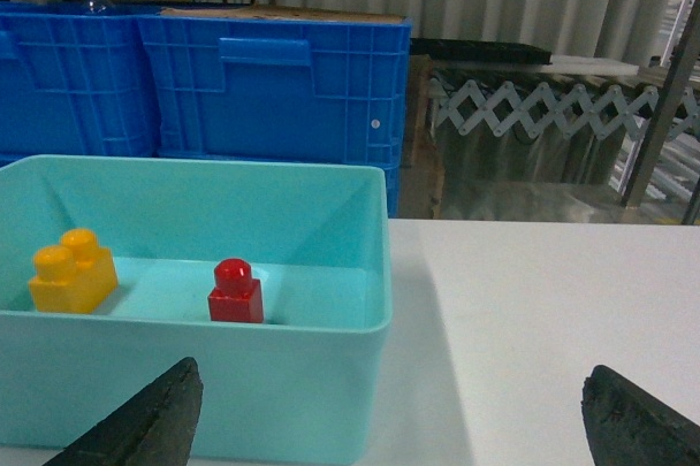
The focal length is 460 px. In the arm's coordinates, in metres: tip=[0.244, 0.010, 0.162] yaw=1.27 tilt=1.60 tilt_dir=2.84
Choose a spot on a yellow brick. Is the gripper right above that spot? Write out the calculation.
Yellow brick: pixel (74, 272)
Where the gripper would land: below the image
Error right in the image ≈ -0.216 m
Error up in the image ≈ 0.219 m
Image right, in the arm's axes = (cos(yaw), sin(yaw)) = (cos(1.27), sin(1.27)) = (0.296, 0.955)
Image up, in the arm's axes = (-sin(yaw), cos(yaw)) = (-0.955, 0.296)
Move = error right · image right + error up · image up = -0.216 · (0.296, 0.955) + 0.219 · (-0.955, 0.296) = (-0.273, -0.141) m
Goal = tip + move = (0.244, 0.010) + (-0.273, -0.141) = (-0.029, -0.131) m
Distance to move = √((-0.273)² + (-0.141)²) = 0.307 m
Lined up (within 0.02 m)? 0.307 ≥ 0.02, so no
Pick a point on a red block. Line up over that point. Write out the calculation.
Red block: pixel (235, 291)
Where the gripper would land: below the image
Error right in the image ≈ -0.089 m
Error up in the image ≈ 0.197 m
Image right, in the arm's axes = (cos(yaw), sin(yaw)) = (cos(1.27), sin(1.27)) = (0.296, 0.955)
Image up, in the arm's axes = (-sin(yaw), cos(yaw)) = (-0.955, 0.296)
Move = error right · image right + error up · image up = -0.089 · (0.296, 0.955) + 0.197 · (-0.955, 0.296) = (-0.214, -0.027) m
Goal = tip + move = (0.244, 0.010) + (-0.214, -0.027) = (0.030, -0.017) m
Distance to move = √((-0.214)² + (-0.027)²) = 0.216 m
Lined up to begin with (within 0.02 m)? 0.216 ≥ 0.02, so no
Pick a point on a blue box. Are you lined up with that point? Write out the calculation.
Blue box: pixel (319, 384)
Where the gripper would land: below the image
Error right in the image ≈ -0.022 m
Error up in the image ≈ 0.085 m
Image right, in the arm's axes = (cos(yaw), sin(yaw)) = (cos(1.27), sin(1.27)) = (0.296, 0.955)
Image up, in the arm's axes = (-sin(yaw), cos(yaw)) = (-0.955, 0.296)
Move = error right · image right + error up · image up = -0.022 · (0.296, 0.955) + 0.085 · (-0.955, 0.296) = (-0.088, 0.004) m
Goal = tip + move = (0.244, 0.010) + (-0.088, 0.004) = (0.156, 0.014) m
Distance to move = √((-0.088)² + 0.004²) = 0.088 m
Lined up (within 0.02 m)? 0.088 ≥ 0.02, so no
